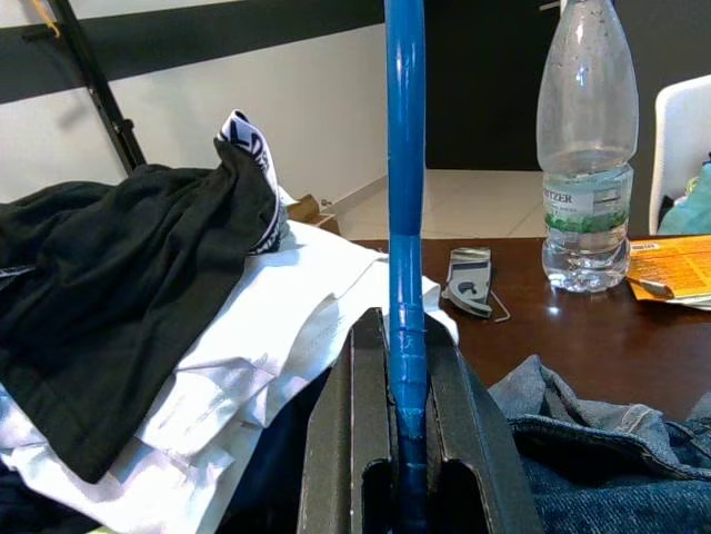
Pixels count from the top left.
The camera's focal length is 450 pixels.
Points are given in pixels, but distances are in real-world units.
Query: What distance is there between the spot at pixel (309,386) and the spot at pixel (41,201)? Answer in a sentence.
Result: distance from the spot at pixel (309,386) to the spot at pixel (41,201) is roughly 187 millimeters
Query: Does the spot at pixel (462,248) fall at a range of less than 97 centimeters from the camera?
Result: Yes.
